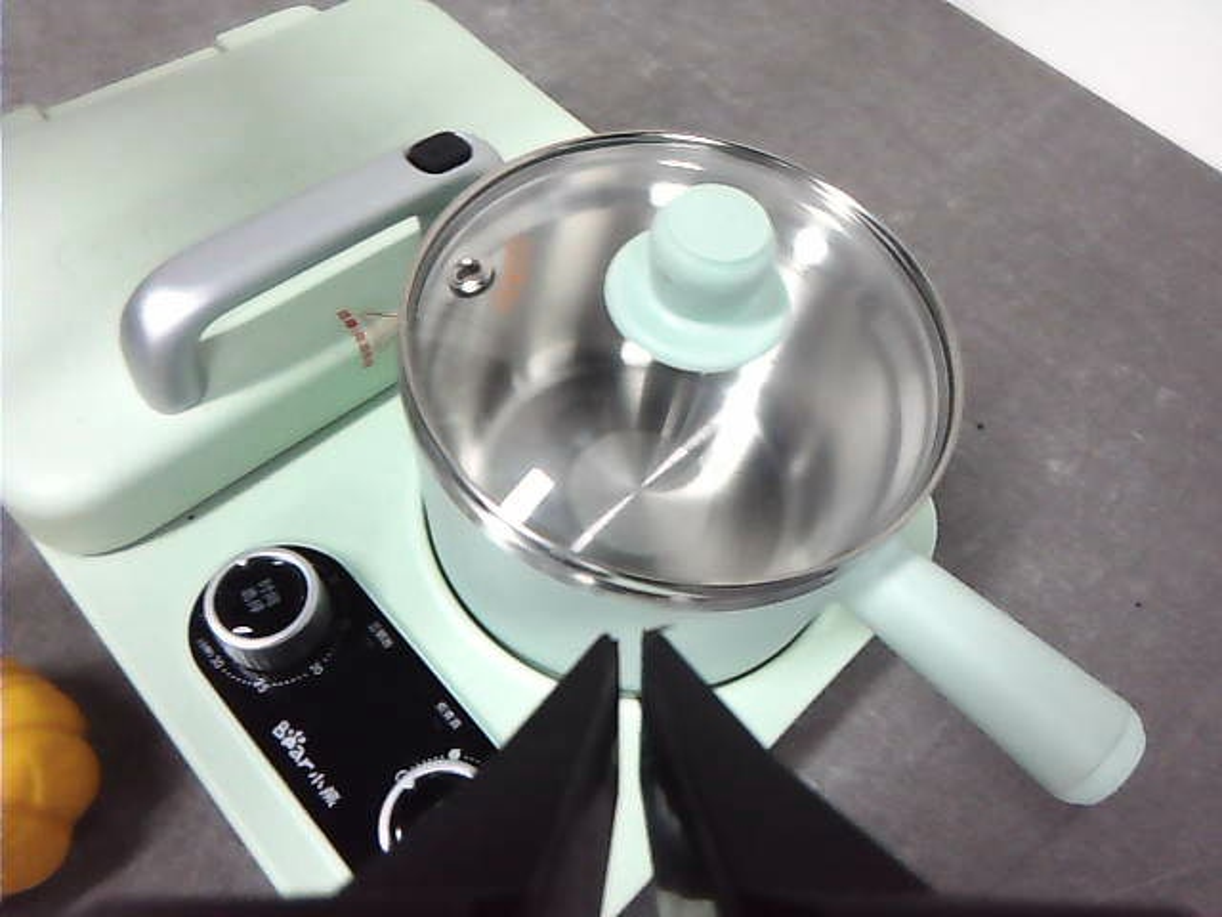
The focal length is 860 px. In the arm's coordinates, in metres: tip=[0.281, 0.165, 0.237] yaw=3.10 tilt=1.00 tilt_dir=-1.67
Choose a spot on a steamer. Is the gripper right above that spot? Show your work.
Steamer: at (573, 616)
Going straight down, the gripper lands at: (566, 906)
Error right in the image ~ -0.006 m
Error up in the image ~ 0.051 m
Image right, in the arm's axes = (cos(yaw), sin(yaw)) = (cos(3.10), sin(3.10)) = (-0.999, 0.042)
Image up, in the arm's axes = (-sin(yaw), cos(yaw)) = (-0.042, -0.999)
Move = error right * image right + error up * image up = -0.006 * (-0.999, 0.042) + 0.051 * (-0.042, -0.999) = (0.004, -0.051) m
New position = tip + move = (0.281, 0.165) + (0.004, -0.051) = (0.285, 0.114) m
Length of the move = sqrt(0.004**2 + (-0.051)**2) = 0.051 m
Lined up (within 0.02 m)? 0.051 >= 0.02, so no
